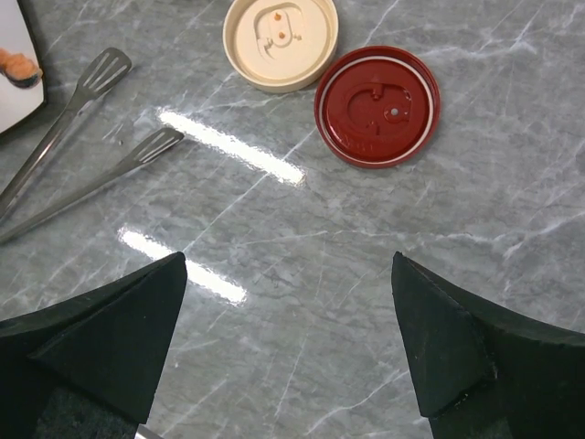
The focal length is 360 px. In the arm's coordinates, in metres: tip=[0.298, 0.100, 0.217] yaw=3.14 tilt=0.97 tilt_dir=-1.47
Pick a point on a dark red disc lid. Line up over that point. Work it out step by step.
Dark red disc lid: at (377, 105)
Where the gripper would land: (328, 253)
Offset right in the picture ≈ 0.050 m
Offset up in the picture ≈ 0.145 m
Picture right, in the arm's axes = (cos(yaw), sin(yaw)) = (cos(3.14), sin(3.14)) = (-1.000, 0.002)
Picture up, in the arm's axes = (-sin(yaw), cos(yaw)) = (-0.002, -1.000)
Move = offset right × picture right + offset up × picture up = 0.050 × (-1.000, 0.002) + 0.145 × (-0.002, -1.000) = (-0.050, -0.145) m
Target = tip + move = (0.298, 0.100) + (-0.050, -0.145) = (0.248, -0.045) m
Distance to move = √((-0.050)² + (-0.145)²) = 0.153 m
Lined up before the move (within 0.02 m)? 0.153 ≥ 0.02, so no
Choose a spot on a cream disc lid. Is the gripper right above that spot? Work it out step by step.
Cream disc lid: at (281, 41)
Where the gripper would land: (328, 253)
Offset right in the picture ≈ -0.046 m
Offset up in the picture ≈ 0.218 m
Picture right, in the arm's axes = (cos(yaw), sin(yaw)) = (cos(3.14), sin(3.14)) = (-1.000, 0.002)
Picture up, in the arm's axes = (-sin(yaw), cos(yaw)) = (-0.002, -1.000)
Move = offset right × picture right + offset up × picture up = -0.046 × (-1.000, 0.002) + 0.218 × (-0.002, -1.000) = (0.046, -0.218) m
Target = tip + move = (0.298, 0.100) + (0.046, -0.218) = (0.344, -0.118) m
Distance to move = √(0.046² + (-0.218)²) = 0.223 m
Lined up (within 0.02 m)? 0.223 ≥ 0.02, so no
